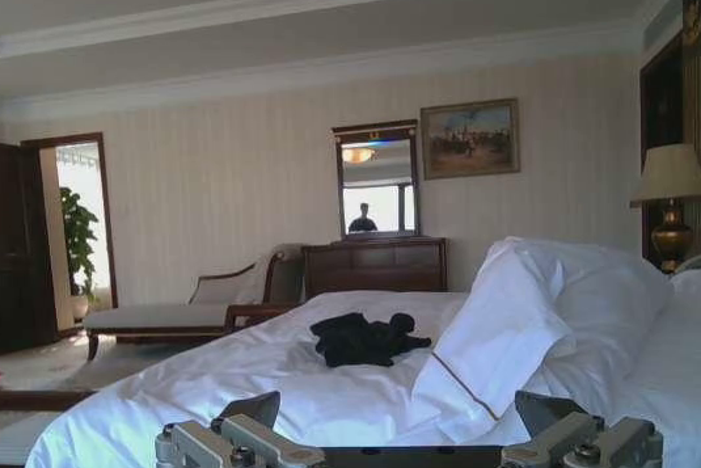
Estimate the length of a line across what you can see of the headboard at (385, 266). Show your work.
Actual size ≈ 111.9 cm
Edge pixels: (306, 271), (445, 263)
Size in pixels = √((445 - 306)² + (271 - 263)²) = 139 px
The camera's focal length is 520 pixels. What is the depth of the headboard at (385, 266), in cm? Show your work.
Distance from the camera = focal length × actual size / size in pixels = 520 × 111.9 / 139 = 418.6 cm
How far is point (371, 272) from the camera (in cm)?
407.6
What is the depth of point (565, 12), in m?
3.780
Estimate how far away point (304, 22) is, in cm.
366.4
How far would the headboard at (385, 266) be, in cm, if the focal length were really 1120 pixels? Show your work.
Distance from the camera = focal length × actual size / size in pixels = 1120 × 111.9 / 139 = 901.6 cm
